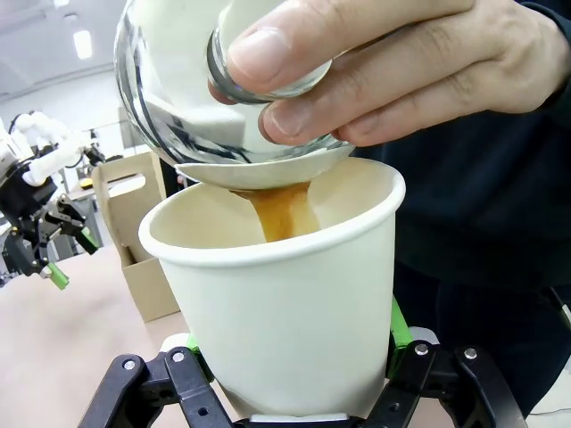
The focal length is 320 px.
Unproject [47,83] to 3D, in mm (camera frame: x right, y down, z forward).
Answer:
(-4367, -2530, 4439)

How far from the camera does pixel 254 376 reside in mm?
84

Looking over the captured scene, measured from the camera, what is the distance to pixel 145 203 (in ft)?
1.56

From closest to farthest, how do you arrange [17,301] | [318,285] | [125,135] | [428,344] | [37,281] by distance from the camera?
[318,285] < [428,344] < [17,301] < [37,281] < [125,135]

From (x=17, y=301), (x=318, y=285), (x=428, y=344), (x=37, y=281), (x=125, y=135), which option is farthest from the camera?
(x=125, y=135)

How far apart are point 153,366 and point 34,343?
470 mm

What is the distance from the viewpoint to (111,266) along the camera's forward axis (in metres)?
0.63

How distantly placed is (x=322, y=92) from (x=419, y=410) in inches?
10.70

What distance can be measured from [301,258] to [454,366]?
0.07 m

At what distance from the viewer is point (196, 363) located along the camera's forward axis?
0.10 meters

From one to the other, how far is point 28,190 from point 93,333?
225 millimetres

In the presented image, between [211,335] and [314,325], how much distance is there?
2.8 cm

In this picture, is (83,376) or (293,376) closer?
(293,376)

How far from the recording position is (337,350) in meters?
0.08

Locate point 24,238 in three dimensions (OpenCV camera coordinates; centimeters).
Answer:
(-34.2, 2.3, 32.8)

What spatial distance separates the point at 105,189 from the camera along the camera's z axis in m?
0.42

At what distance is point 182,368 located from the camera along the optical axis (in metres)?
0.09

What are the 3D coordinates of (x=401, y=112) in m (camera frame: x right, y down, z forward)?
(0.036, -0.033, 0.092)

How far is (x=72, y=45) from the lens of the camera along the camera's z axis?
10.594ft

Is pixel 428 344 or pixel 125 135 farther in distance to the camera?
pixel 125 135

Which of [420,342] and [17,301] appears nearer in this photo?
[420,342]

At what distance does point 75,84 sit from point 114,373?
6.59 metres

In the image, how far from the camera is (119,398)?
76 millimetres
